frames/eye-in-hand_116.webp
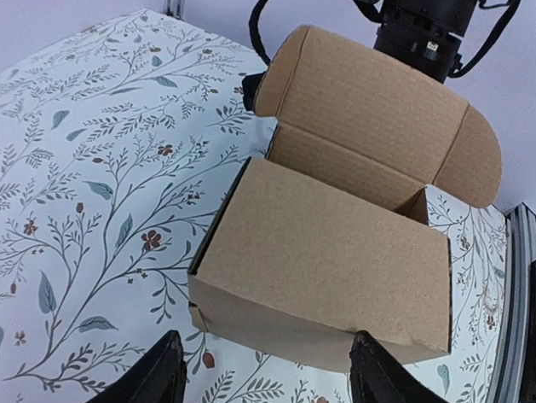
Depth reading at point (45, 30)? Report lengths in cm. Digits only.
30.1
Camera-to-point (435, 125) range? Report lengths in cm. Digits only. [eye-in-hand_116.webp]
14.2
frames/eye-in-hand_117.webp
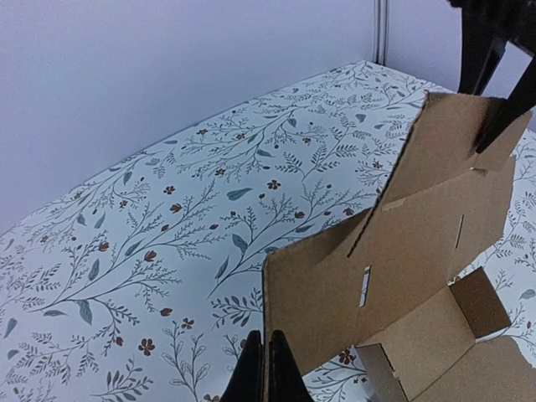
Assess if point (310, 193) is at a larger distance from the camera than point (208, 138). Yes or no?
No
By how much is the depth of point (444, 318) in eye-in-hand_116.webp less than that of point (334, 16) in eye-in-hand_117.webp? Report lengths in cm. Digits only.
45.4
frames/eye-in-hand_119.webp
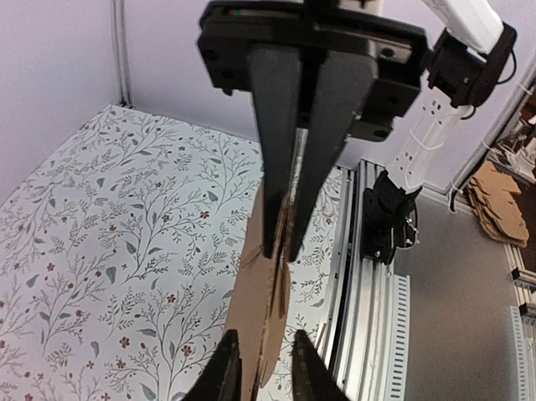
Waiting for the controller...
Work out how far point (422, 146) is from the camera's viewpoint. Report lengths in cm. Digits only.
39.6
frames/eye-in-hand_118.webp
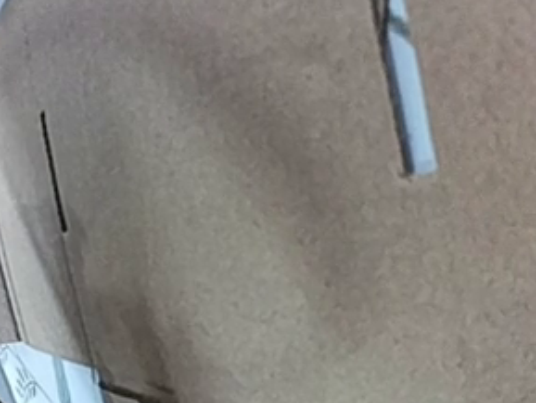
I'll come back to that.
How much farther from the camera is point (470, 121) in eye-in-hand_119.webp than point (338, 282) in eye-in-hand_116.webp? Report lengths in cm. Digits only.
47.5
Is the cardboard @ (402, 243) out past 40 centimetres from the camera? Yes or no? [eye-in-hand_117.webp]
No
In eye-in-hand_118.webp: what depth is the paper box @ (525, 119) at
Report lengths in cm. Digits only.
5.8
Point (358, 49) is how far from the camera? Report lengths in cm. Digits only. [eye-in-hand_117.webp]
65.1
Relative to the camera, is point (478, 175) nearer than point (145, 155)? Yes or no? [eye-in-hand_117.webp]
Yes
